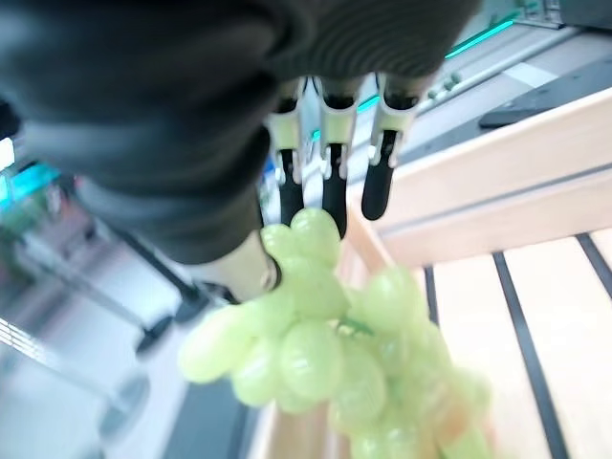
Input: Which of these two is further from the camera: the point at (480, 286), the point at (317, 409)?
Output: The point at (480, 286)
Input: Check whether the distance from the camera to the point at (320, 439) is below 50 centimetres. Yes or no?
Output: Yes
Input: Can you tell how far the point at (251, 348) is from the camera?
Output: About 12.6 centimetres
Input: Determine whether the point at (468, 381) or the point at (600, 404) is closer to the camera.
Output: The point at (468, 381)
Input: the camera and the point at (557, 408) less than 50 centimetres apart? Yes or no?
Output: Yes
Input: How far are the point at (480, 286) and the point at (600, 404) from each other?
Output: About 13.2 centimetres
